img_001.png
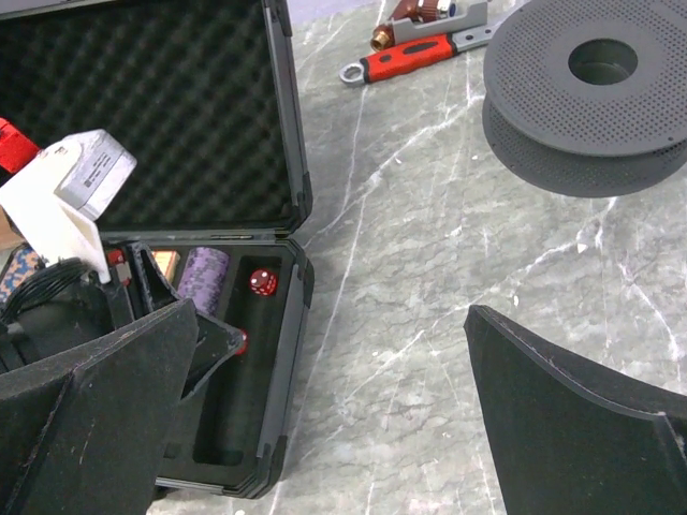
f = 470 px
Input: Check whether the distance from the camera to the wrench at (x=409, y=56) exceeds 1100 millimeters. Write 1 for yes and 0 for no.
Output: 0
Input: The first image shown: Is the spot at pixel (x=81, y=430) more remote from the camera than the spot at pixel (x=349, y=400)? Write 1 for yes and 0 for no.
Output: 0
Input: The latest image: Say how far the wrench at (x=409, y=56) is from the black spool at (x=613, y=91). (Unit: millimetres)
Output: ~225 millimeters
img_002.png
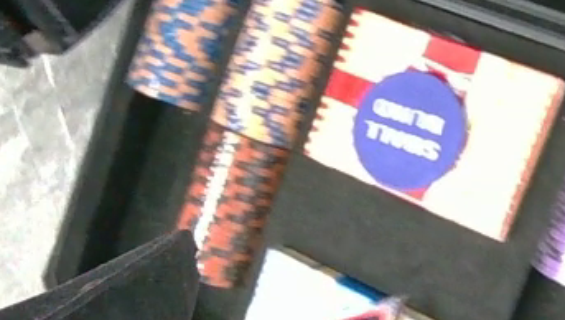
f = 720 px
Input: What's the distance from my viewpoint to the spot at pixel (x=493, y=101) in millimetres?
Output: ~264 millimeters
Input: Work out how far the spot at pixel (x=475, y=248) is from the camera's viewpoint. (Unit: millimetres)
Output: ~274 millimeters
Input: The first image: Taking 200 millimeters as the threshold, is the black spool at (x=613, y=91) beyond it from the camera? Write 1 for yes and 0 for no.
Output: 1
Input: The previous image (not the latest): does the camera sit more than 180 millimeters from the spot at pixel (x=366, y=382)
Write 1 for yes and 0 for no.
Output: 1
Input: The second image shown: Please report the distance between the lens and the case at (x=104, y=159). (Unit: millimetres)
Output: ~373 millimeters
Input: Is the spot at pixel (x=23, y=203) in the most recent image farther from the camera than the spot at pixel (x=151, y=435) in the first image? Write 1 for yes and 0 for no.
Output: 1
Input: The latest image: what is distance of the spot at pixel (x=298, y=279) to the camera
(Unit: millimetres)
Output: ~307 millimeters
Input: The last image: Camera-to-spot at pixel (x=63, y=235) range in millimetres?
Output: ~385 millimeters
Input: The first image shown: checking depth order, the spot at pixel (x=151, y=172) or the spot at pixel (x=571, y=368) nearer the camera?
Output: The spot at pixel (x=571, y=368)
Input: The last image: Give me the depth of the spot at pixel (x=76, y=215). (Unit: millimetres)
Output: ~382 millimeters
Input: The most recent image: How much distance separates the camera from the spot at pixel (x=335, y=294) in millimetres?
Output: ~295 millimeters
